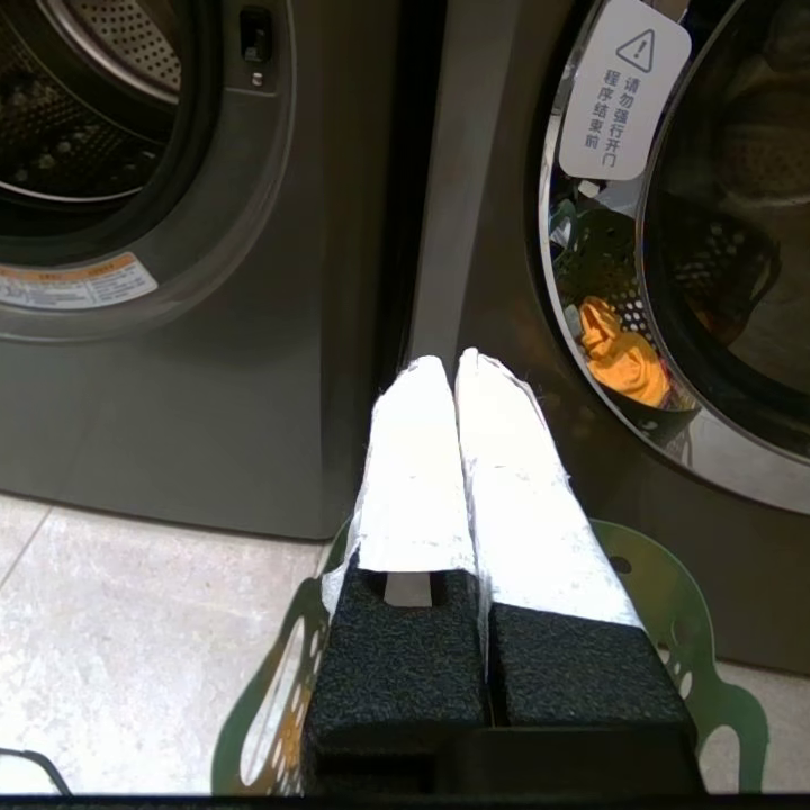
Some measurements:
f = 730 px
If the fingers spread to 8cm, is the yellow garment seen at 627,367 too wide for them?
a. No
b. Yes
Answer: a
Would a person carrying the laundry basket seen at 271,755 over to the yellow garment seen at 627,367 have to move it toward the right or the left side of the photo?
a. right
b. left
Answer: a
Compared with the yellow garment seen at 627,367, is the laundry basket seen at 271,755 down or up in the picture?
a. down
b. up
Answer: a
